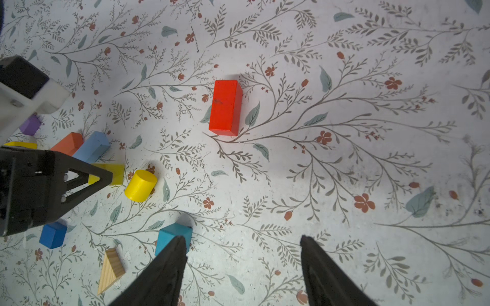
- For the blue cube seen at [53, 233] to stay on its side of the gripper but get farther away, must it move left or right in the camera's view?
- left
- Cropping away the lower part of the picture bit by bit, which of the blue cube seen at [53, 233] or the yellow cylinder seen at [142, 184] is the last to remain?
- the yellow cylinder
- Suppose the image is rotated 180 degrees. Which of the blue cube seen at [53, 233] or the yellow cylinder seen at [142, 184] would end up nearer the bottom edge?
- the yellow cylinder
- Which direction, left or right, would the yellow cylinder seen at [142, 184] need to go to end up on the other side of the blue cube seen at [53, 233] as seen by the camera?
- left
